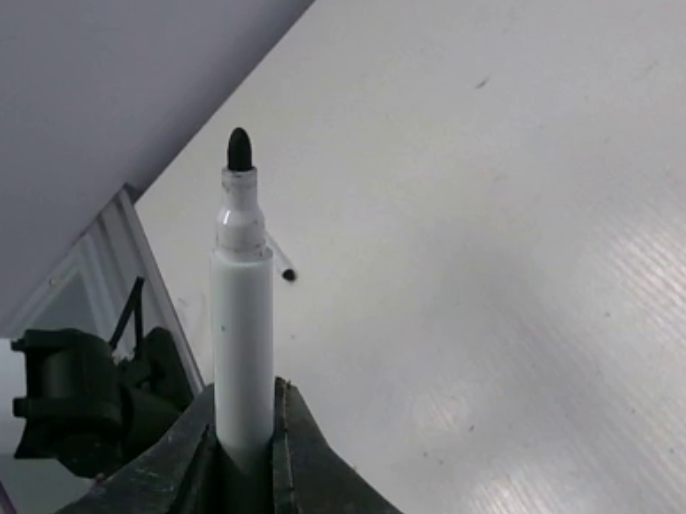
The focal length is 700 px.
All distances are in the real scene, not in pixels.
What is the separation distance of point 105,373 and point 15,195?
0.308 meters

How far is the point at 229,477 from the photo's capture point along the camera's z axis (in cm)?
11.0

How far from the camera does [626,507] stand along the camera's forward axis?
1.151 ft

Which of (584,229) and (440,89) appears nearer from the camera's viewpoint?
(584,229)

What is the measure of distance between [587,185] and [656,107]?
5.7 cm

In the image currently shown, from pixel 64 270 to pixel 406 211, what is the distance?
1.382 ft

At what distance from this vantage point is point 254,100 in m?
0.654

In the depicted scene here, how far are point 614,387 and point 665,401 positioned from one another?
0.085 ft

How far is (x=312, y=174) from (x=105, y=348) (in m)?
0.215

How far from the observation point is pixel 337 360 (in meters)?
0.486

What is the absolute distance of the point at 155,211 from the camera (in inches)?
26.87

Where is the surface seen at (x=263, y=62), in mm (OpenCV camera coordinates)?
(-76, -182, 668)

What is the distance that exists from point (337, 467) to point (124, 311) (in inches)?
22.47

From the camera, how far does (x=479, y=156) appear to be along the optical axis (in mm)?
484

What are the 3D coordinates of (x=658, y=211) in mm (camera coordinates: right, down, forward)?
(172, -24, 402)

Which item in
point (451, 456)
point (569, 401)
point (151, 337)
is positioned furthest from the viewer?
point (151, 337)

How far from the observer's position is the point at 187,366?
1.879ft

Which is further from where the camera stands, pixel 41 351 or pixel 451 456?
pixel 41 351

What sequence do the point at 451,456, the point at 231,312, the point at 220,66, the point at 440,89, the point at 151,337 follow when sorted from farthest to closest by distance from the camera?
the point at 220,66 → the point at 151,337 → the point at 440,89 → the point at 451,456 → the point at 231,312

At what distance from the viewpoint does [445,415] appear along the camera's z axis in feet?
1.396

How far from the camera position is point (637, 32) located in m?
0.453

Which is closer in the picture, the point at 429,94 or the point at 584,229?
the point at 584,229

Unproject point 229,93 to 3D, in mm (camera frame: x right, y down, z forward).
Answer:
(-115, -164, 709)
